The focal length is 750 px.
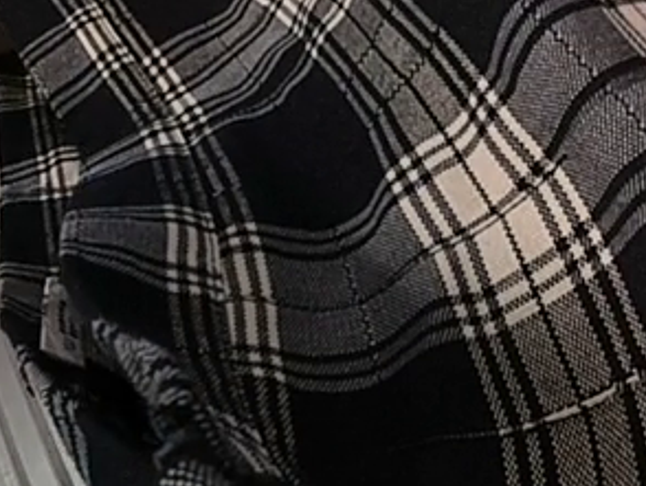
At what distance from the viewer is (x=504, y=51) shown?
0.702ft

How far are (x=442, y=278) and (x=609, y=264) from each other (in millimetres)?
47

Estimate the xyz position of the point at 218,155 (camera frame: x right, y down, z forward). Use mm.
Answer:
(-35, -30, 255)

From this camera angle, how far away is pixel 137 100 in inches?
11.02

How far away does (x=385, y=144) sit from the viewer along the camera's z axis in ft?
0.758

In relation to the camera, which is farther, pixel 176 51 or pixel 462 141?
pixel 176 51

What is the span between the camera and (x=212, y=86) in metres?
0.273

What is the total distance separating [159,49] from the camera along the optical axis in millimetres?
291

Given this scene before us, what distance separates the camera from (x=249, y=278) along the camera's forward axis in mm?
225

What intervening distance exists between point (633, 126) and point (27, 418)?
0.342 m

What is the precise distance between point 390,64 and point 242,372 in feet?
0.356

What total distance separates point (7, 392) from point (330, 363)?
0.282 metres

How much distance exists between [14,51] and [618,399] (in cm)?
29.8

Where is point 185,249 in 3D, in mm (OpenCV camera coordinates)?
(-43, 2, 230)

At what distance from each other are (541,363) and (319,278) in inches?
2.83

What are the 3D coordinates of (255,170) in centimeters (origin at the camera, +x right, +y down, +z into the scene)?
(-2.2, -2.4, 24.7)

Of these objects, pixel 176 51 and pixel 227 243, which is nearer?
pixel 227 243

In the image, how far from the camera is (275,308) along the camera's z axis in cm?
21.9

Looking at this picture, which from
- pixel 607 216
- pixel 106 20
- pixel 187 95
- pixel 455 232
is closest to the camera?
pixel 607 216

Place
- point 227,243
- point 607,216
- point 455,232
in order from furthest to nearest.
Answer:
point 227,243
point 455,232
point 607,216

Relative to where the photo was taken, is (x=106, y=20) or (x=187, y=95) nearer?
(x=187, y=95)

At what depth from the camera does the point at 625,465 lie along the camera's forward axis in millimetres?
162

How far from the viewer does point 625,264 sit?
0.177 meters
